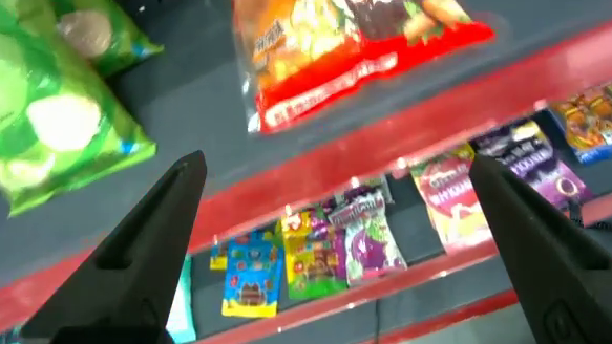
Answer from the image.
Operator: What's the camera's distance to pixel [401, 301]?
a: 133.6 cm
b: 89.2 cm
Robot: b
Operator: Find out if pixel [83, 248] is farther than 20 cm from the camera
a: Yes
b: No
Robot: a
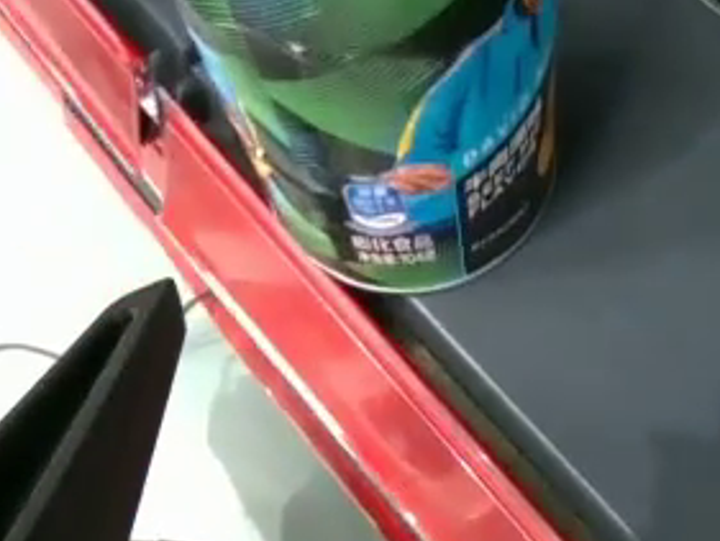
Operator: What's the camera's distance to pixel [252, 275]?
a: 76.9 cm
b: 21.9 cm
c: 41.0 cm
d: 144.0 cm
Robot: b
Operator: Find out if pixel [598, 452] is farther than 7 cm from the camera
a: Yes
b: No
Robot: a
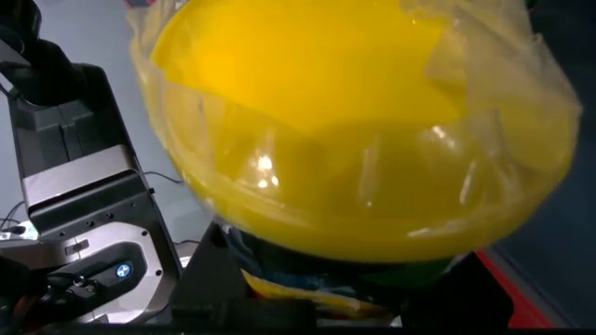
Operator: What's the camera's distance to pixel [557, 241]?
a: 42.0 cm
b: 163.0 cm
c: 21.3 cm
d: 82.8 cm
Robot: c
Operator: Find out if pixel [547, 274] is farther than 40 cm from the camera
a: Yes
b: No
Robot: b
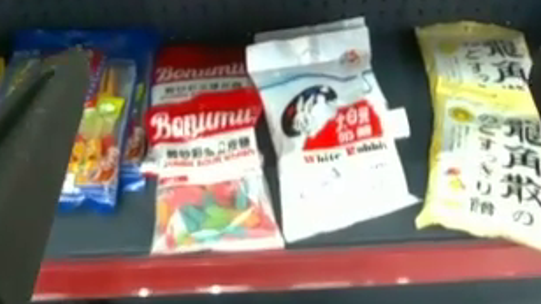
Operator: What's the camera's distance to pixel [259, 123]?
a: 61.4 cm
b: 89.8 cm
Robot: a
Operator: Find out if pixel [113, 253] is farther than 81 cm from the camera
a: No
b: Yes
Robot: a
